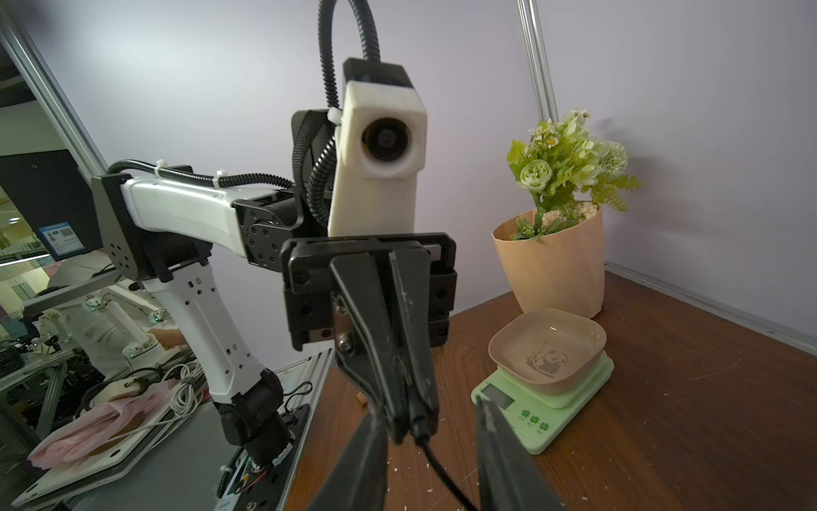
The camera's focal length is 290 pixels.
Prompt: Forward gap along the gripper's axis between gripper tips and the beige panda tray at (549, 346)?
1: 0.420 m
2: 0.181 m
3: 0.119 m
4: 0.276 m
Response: 4

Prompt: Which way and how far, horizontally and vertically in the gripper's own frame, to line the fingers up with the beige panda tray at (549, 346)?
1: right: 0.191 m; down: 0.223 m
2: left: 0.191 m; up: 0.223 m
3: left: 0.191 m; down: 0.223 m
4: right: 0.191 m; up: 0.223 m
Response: 1

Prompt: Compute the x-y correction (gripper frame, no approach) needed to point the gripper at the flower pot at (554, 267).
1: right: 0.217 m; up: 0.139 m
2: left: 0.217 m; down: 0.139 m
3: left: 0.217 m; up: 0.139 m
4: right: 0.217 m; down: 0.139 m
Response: 4

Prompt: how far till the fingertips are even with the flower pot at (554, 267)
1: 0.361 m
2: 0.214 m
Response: 1

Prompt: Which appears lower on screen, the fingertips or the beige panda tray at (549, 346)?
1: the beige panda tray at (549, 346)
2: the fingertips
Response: 2

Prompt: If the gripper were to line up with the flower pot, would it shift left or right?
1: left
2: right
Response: 2

